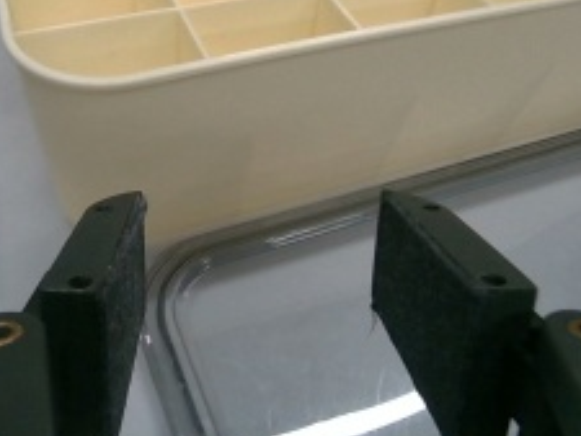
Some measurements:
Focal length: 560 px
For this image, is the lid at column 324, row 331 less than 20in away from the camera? Yes.
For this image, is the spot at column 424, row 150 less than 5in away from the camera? No.
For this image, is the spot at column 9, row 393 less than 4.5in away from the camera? Yes.
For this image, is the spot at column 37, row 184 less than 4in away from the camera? No.
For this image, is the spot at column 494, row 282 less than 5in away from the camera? Yes.
